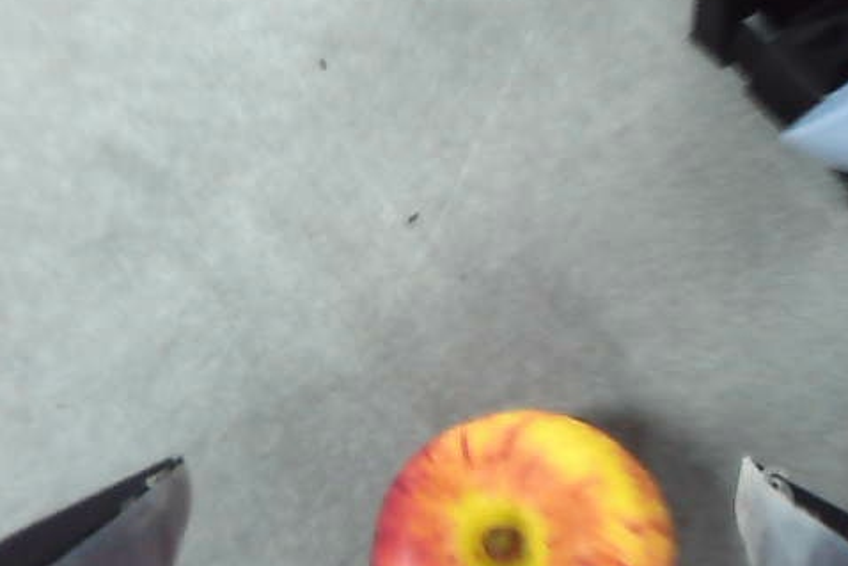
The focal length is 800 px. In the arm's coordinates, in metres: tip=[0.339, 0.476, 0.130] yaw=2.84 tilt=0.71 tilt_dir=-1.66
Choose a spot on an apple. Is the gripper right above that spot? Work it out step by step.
Apple: at (526, 558)
Where the gripper would land: (513, 506)
Offset right in the image ≈ 0.003 m
Offset up in the image ≈ -0.011 m
Image right, in the arm's axes = (cos(yaw), sin(yaw)) = (cos(2.84), sin(2.84)) = (-0.955, 0.297)
Image up, in the arm's axes = (-sin(yaw), cos(yaw)) = (-0.297, -0.955)
Move = offset right × image right + offset up × image up = 0.003 × (-0.955, 0.297) + (-0.011) × (-0.297, -0.955) = (0.000, 0.011) m
Goal = tip + move = (0.339, 0.476) + (0.000, 0.011) = (0.339, 0.487) m
Distance to move = √(0.000² + 0.011²) = 0.011 m
Lined up (within 0.02 m)? 0.011 < 0.02, so yes
